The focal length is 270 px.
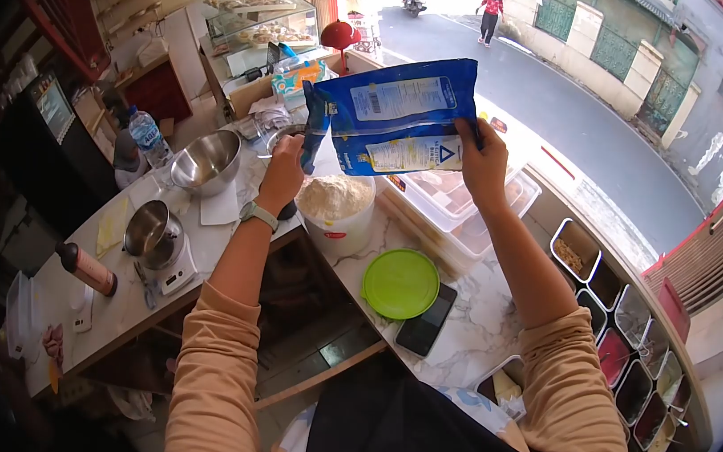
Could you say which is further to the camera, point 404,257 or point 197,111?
point 197,111

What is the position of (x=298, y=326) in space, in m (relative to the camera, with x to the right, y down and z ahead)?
(-0.309, 0.491, 1.244)

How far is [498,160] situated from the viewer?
0.301m

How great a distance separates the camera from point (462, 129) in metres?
0.324

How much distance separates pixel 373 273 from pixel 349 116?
337mm

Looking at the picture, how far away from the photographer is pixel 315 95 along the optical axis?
1.309ft

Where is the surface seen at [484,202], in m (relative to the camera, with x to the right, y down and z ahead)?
(0.152, -0.028, 0.314)

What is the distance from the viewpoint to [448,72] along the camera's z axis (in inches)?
10.80

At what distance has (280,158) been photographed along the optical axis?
0.396m

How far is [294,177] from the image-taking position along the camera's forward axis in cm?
40.9

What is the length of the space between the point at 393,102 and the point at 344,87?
0.088m

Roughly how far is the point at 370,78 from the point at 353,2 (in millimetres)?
2028

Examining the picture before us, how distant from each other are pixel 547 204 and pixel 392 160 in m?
0.508

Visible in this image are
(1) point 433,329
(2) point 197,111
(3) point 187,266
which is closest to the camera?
(1) point 433,329

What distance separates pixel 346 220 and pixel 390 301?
19.3cm

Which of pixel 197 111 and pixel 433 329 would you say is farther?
pixel 197 111

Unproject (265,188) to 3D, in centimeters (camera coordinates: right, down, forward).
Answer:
(-14.8, -5.6, 39.9)

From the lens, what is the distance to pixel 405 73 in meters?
0.300

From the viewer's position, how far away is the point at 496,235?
314mm

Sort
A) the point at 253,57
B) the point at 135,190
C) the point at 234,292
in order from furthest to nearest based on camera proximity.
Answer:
the point at 253,57 → the point at 135,190 → the point at 234,292

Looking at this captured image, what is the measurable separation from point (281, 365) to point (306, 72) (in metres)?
1.276

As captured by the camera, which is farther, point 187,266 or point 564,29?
point 564,29

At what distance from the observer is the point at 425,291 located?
1.815 feet
